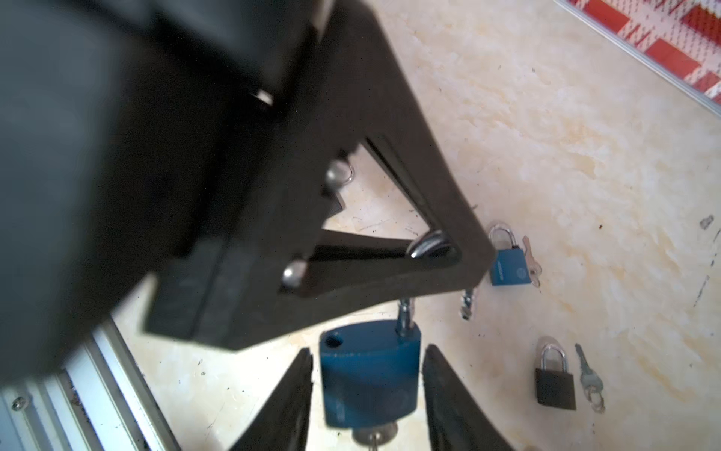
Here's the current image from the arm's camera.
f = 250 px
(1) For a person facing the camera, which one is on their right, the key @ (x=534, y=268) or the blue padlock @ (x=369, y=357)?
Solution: the blue padlock
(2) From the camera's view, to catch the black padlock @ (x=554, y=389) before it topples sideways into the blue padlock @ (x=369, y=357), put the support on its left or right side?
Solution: left
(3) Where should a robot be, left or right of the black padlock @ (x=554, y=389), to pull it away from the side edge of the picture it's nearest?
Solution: left
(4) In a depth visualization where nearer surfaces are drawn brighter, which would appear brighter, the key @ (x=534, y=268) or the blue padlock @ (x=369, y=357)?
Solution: the blue padlock
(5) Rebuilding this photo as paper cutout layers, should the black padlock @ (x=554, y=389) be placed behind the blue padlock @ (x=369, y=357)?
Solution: yes
